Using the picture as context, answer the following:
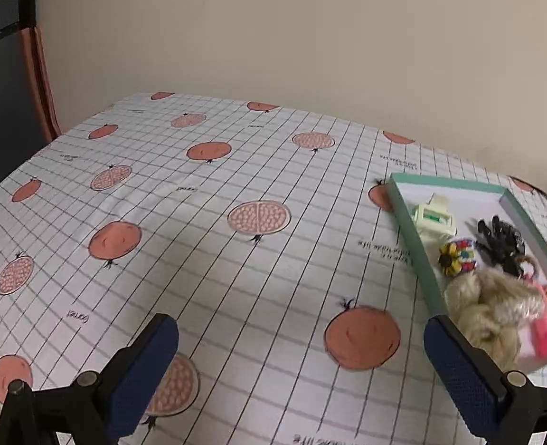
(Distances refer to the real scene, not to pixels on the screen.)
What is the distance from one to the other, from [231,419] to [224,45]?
28.79 inches

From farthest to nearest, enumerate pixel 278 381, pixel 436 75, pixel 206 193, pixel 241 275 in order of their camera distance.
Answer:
1. pixel 436 75
2. pixel 206 193
3. pixel 241 275
4. pixel 278 381

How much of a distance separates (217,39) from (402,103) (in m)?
0.465

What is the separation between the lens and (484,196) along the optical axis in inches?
14.90

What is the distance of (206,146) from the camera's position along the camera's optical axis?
18.38 inches

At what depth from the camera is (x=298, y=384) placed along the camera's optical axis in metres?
0.203

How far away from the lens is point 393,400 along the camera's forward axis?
188 mm

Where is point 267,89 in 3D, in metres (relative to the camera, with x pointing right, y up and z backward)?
(-0.019, 0.317, -0.646)

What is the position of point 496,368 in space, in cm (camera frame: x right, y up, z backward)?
(6.4, -4.2, -5.8)

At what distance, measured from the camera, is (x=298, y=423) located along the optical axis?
7.05 inches

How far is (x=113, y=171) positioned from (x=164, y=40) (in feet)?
1.660

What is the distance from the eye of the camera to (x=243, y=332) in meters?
0.237

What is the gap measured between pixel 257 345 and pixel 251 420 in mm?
64

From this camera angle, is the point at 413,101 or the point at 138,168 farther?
the point at 413,101

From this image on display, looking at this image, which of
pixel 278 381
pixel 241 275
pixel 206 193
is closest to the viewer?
pixel 278 381

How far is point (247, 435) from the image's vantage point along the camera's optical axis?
17.2 cm

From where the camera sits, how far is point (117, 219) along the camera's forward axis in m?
0.335

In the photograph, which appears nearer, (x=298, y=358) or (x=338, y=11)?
(x=298, y=358)

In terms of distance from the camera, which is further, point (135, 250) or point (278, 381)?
point (135, 250)

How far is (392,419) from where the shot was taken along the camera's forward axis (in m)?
0.176

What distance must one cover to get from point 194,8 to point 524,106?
797mm

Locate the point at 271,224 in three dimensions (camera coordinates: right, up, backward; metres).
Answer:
(-0.002, -0.002, -0.335)

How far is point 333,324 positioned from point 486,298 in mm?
155
